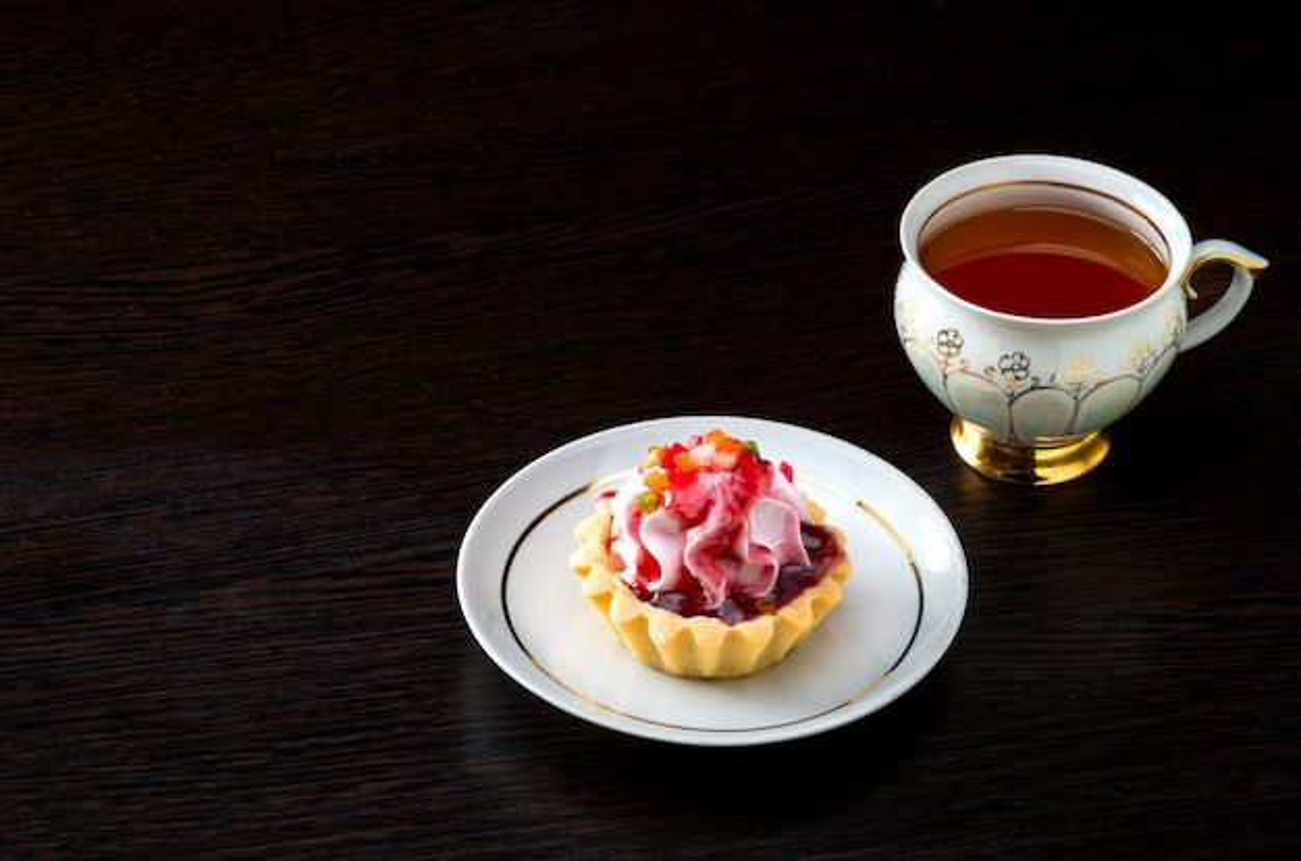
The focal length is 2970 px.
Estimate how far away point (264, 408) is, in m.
0.986
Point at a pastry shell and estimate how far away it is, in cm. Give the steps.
Location: (697, 631)
Edge pixels: (582, 593), (809, 633)
Apparent span = sqrt((809 - 582)^2 + (633 - 593)^2) = 230 px
True span ≈ 6.7 cm
Distance from the camera = focal length * true span / apparent span = 2970 * 6.7 / 230 = 86.5 cm
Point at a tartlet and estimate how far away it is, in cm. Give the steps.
Location: (709, 560)
Edge pixels: (576, 539), (846, 577)
Apparent span = sqrt((846 - 576)^2 + (577 - 539)^2) = 273 px
True span ≈ 8.0 cm
Distance from the camera = focal length * true span / apparent span = 2970 * 8.0 / 273 = 87.0 cm
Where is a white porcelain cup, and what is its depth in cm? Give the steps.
Location: (1052, 358)
Edge pixels: (944, 404), (1185, 221)
Apparent span = sqrt((1185 - 944)^2 + (404 - 221)^2) = 303 px
True span ≈ 9.5 cm
Distance from the camera = focal length * true span / apparent span = 2970 * 9.5 / 303 = 93.1 cm
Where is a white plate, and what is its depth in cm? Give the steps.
Location: (715, 712)
Edge pixels: (458, 587), (965, 599)
Apparent span = sqrt((965 - 458)^2 + (599 - 587)^2) = 507 px
True span ≈ 15.3 cm
Distance from the camera = focal length * true span / apparent span = 2970 * 15.3 / 507 = 89.6 cm
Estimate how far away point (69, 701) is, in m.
0.882
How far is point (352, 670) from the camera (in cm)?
88.9
